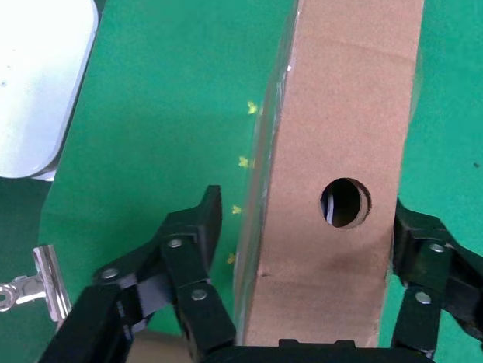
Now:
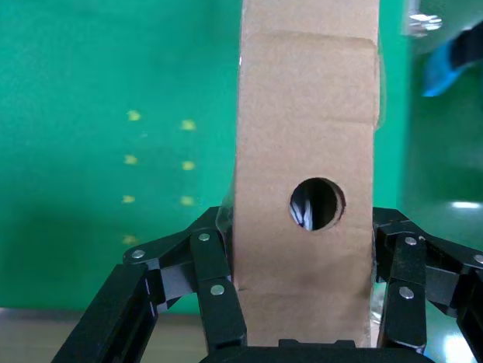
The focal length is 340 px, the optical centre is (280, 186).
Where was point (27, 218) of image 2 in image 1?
[125, 221]
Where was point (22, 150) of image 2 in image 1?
[125, 141]
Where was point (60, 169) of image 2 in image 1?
[164, 166]
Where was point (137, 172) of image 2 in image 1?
[249, 177]
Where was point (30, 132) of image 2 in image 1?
[136, 121]
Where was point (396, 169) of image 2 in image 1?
out of view
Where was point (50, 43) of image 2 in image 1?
[166, 16]
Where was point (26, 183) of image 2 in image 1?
[126, 181]
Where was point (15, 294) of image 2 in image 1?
hidden
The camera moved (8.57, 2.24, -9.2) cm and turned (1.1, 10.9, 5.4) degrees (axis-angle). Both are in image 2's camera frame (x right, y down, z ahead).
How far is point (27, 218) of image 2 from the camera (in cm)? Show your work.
Same point in image 1: (125, 221)
Lens distortion: small
Corrected for the turn = (125, 221) rotated by (-1.1, -10.9, -5.4) degrees = (43, 251)
Shift in y = 251 - 218 = 33 px
Pixels from centre = 251 - 186 = 65 px
Depth = (focal length * move down - pixels from centre * move ahead) / shift = (340 * 2.24 - 65 * (-9.2)) / 33 = (761.6 - (-598)) / 33 = 1359.6 / 33 = 41.2 cm
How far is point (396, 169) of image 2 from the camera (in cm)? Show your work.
Same point in image 1: out of view, so can't triangulate
Depth by eye ≈ 54.8 cm
